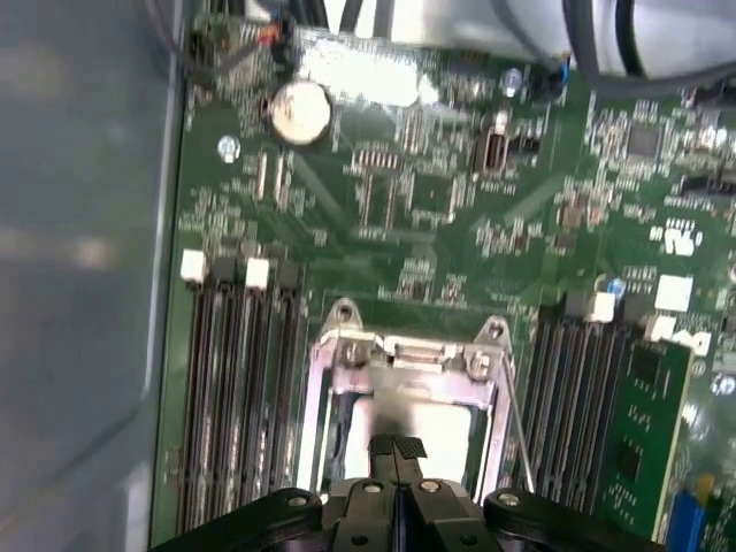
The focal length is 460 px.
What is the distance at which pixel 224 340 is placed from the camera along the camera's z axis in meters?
0.16

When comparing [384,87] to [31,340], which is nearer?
[31,340]

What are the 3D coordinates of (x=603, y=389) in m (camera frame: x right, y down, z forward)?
(0.089, 0.040, 0.171)

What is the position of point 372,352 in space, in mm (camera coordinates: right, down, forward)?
(2, 25, 163)

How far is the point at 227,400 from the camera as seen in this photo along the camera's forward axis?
167 millimetres

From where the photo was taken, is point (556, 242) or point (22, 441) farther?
point (556, 242)

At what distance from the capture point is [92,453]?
0.416 feet

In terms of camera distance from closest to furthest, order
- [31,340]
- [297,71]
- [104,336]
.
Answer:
[31,340] → [104,336] → [297,71]

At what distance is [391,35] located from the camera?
17.1cm

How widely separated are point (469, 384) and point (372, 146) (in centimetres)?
9.2

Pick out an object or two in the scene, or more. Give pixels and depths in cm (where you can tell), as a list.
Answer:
- thin wire lever (524, 453)
- green motherboard (437, 217): 16.5 cm
- round coin cell battery (300, 112): 15.3 cm
- cpu (444, 439): 16.6 cm

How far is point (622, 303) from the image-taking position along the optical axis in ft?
0.51

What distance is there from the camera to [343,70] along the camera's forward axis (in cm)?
15.8

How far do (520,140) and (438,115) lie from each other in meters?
0.03

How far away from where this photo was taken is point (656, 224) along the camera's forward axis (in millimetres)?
169

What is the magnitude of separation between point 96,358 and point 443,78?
142 millimetres

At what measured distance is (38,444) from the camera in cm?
10.3

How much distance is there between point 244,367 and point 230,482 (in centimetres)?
4.5
